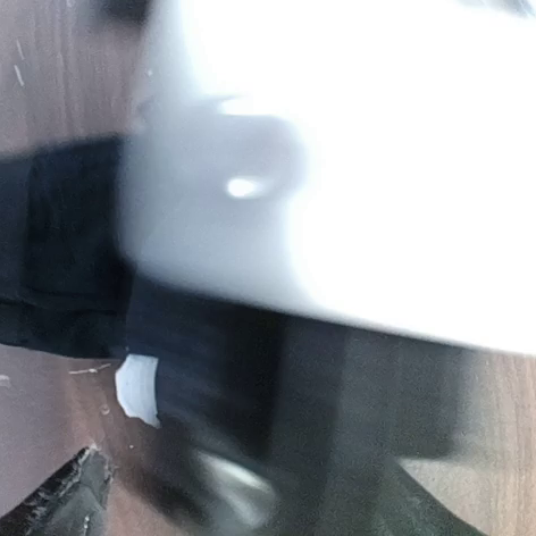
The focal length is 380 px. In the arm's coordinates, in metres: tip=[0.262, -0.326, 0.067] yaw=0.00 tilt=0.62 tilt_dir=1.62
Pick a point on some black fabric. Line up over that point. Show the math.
Black fabric: at (39, 274)
Spot straight below the gripper: (235, 430)
Error right in the picture ≈ -0.076 m
Error up in the picture ≈ 0.060 m
Picture right, in the arm's axes = (cos(yaw), sin(yaw)) = (cos(0.00), sin(0.00)) = (1.000, 0.000)
Picture up, in the arm's axes = (-sin(yaw), cos(yaw)) = (0.000, 1.000)
Move = error right × picture right + error up × picture up = -0.076 × (1.000, 0.000) + 0.060 × (0.000, 1.000) = (-0.076, 0.060) m
New position = tip + move = (0.262, -0.326) + (-0.076, 0.060) = (0.186, -0.266) m
Distance to move = √((-0.076)² + 0.060²) = 0.097 m
Lined up to begin with (within 0.02 m)? 0.097 ≥ 0.02, so no
